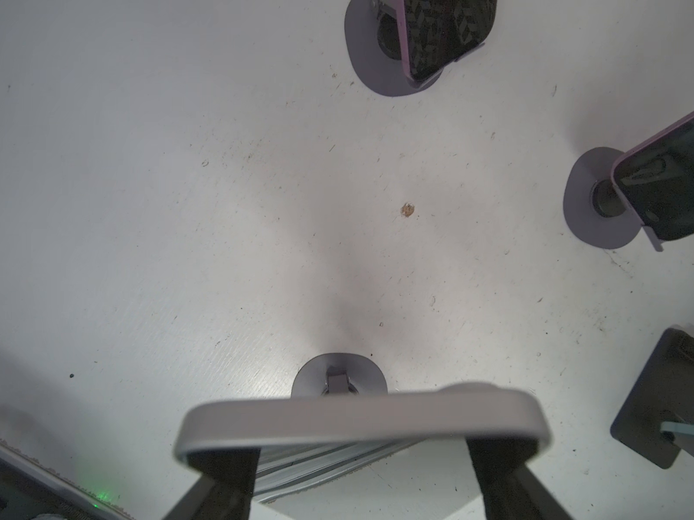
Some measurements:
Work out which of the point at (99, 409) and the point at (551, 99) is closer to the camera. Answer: The point at (99, 409)
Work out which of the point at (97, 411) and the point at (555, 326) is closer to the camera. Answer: The point at (97, 411)
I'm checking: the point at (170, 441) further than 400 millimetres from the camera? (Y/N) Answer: N
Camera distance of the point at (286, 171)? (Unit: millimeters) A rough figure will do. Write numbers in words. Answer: Two hundred forty-seven millimetres
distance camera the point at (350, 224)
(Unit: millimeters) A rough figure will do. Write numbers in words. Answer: Two hundred fifty-one millimetres
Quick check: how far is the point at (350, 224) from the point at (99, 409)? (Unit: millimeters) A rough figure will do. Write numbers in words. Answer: Two hundred forty-six millimetres
